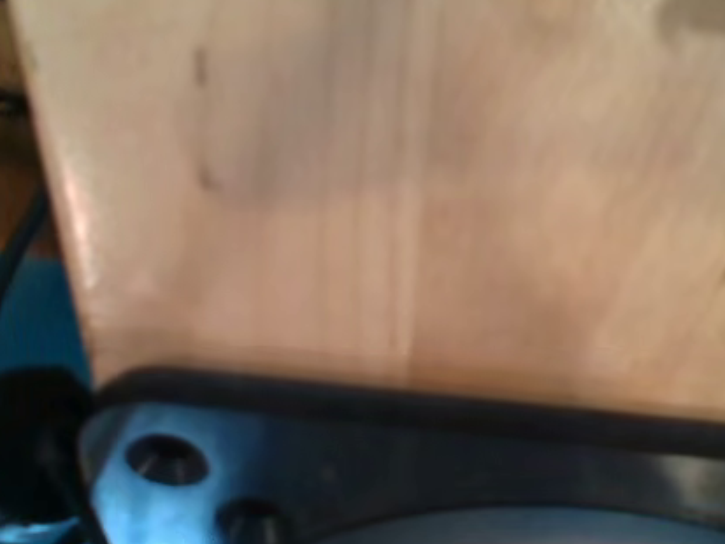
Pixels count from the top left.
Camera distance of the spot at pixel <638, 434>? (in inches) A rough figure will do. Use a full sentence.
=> The distance from the camera to the spot at pixel <638, 434> is 5 in.
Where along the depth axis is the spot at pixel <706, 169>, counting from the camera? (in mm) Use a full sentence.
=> The estimated depth of the spot at pixel <706, 169> from the camera is 115 mm.
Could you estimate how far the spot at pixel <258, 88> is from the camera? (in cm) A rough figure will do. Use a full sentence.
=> Measured from the camera, the spot at pixel <258, 88> is 11 cm away.
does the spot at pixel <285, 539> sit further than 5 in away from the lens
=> Yes
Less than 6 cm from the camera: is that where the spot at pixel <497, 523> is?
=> No
